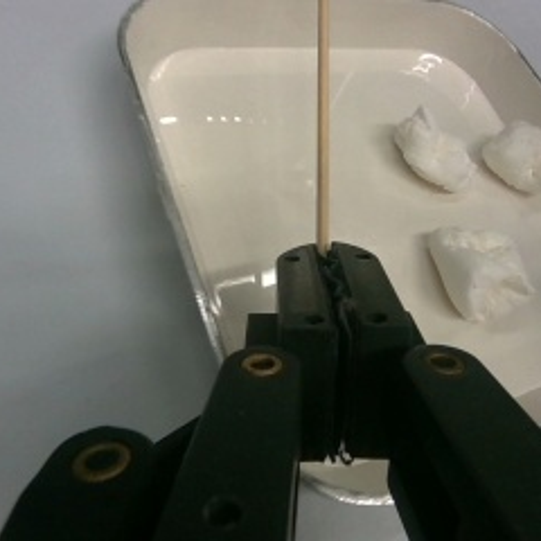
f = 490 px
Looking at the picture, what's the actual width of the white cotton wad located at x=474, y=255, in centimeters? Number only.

2.3

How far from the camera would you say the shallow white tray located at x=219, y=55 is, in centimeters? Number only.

16.4

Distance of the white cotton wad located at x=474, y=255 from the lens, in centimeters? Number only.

14.0

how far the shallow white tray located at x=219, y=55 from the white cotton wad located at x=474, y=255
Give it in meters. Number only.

0.104

